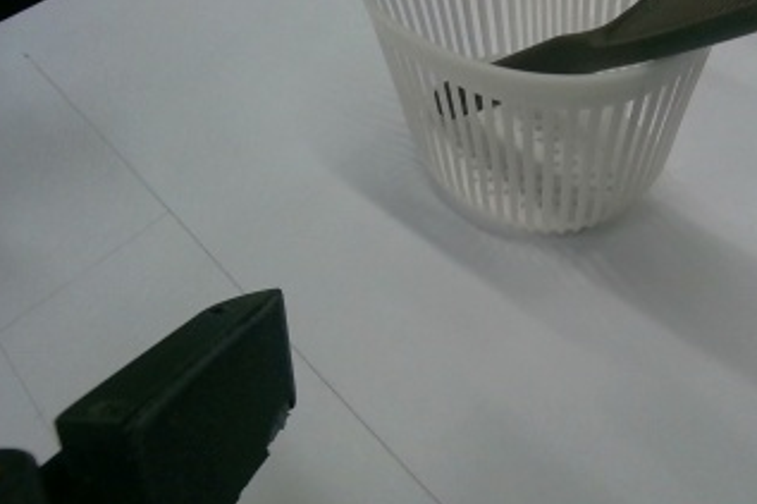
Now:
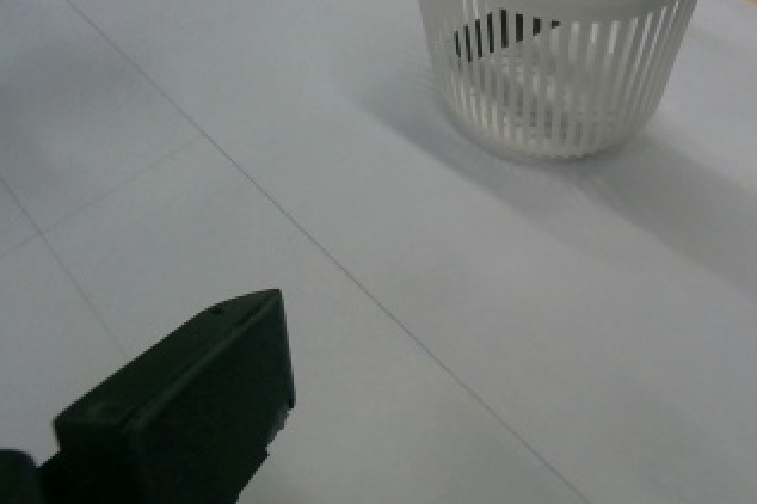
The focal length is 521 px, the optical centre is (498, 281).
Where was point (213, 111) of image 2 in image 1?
[180, 182]
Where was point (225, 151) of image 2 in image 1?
[192, 231]
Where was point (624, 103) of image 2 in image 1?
[623, 177]
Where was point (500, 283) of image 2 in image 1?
[489, 385]
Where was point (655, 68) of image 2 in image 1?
[656, 139]
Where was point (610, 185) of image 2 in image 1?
[610, 261]
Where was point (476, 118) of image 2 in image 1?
[459, 191]
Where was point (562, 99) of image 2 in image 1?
[551, 179]
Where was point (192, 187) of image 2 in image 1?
[156, 275]
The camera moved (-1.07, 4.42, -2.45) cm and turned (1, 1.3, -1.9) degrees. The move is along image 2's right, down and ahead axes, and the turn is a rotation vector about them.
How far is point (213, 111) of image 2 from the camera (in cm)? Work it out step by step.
Same point in image 1: (180, 182)
Lens distortion: small
Corrected for the turn = (180, 182) rotated by (-1, -1.3, 1.9) degrees = (168, 179)
Shift in y = 179 − 111 = 68 px
Pixels from centre = 179 − 281 = -102 px
Depth = (focal length × move down − pixels from centre × move ahead) / shift = (521 × 4.42 − (-102) × (-2.45)) / 68 = (2302.82 − 249.9) / 68 = 2052.92 / 68 = 30.2 cm
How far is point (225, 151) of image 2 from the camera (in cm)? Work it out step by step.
Same point in image 1: (192, 231)
Lens distortion: small
Corrected for the turn = (192, 231) rotated by (-1, -1.3, 1.9) degrees = (178, 229)
Shift in y = 229 − 151 = 78 px
Pixels from centre = 229 − 281 = -52 px
Depth = (focal length × move down − pixels from centre × move ahead) / shift = (521 × 4.42 − (-52) × (-2.45)) / 78 = (2302.82 − 127.4) / 78 = 2175.42 / 78 = 27.9 cm
